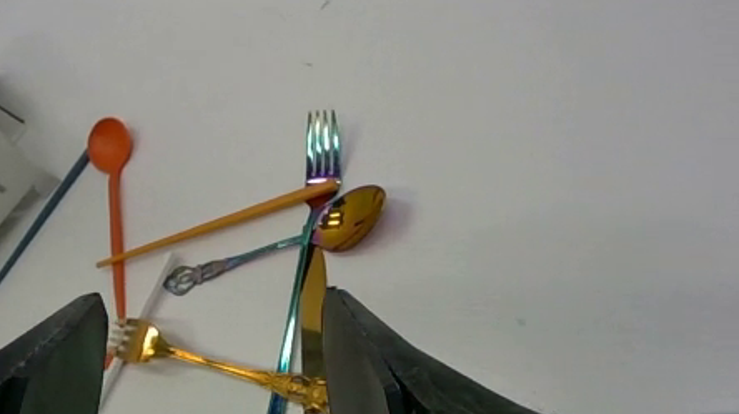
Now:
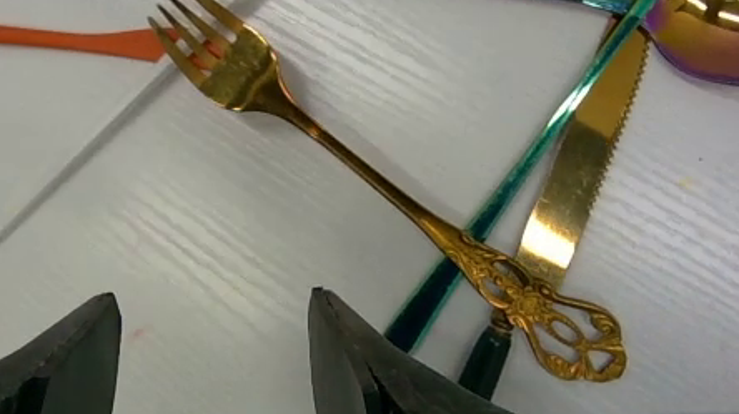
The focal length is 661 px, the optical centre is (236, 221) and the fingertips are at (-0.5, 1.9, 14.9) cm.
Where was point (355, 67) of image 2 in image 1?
[204, 322]
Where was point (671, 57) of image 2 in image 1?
[331, 250]
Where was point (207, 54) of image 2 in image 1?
[132, 345]
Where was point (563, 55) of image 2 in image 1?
[289, 272]
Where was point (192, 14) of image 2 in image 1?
[122, 331]
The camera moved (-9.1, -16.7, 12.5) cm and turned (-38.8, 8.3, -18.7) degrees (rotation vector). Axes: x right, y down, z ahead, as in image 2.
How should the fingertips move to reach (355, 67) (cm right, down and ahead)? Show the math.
Match in image 1: (204, 322)
Lens distortion: small
Without the rotation = (204, 322) rotated by (38.8, -8.3, 18.7) degrees = (140, -195)
Disparity in y = -195 − 67 = -262 px
Pixels from centre = -195 − 221 = -416 px
Depth = (focal length × move down − pixels from centre × move ahead) / disparity = (661 × (-16.7) − (-416) × 12.5) / (-262) = (-11038.7 − (-5200)) / (-262) = -5838.7 / (-262) = 22.3 cm
Right of the camera = (x − centre x) × depth / focal length = (355 − 236) × 22.3 / 661 = 4.0 cm
Down from the camera = (y − centre y) × depth / focal length = (67 − 221) × 22.3 / 661 = -5.2 cm
Offset = (right, down, depth) − fingertips = (4.0, -5.2, 22.3) − (-0.5, 1.9, 14.9) = (4.5, -7.1, 7.4) cm
Between the fingers? no
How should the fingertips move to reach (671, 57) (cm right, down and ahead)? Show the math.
Match in image 1: (331, 250)
Lens distortion: small
Without the rotation = (331, 250) rotated by (38.8, -8.3, 18.7) degrees = (311, -230)
Disparity in x = 311 − 671 = -360 px
Pixels from centre = 311 − 236 = 75 px
Depth = (focal length × move right − pixels from centre × move ahead) / disparity = (661 × (-9.1) − 75 × 12.5) / (-360) = (-6015.1 − 937.5) / (-360) = -6952.6 / (-360) = 19.3 cm
Right of the camera ≈ 12.9 cm
Down from the camera ≈ -4.9 cm
Offset = (right, down, depth) − fingertips = (12.9, -4.9, 19.3) − (-0.5, 1.9, 14.9) = (13.4, -6.8, 4.4) cm
Between the fingers? no
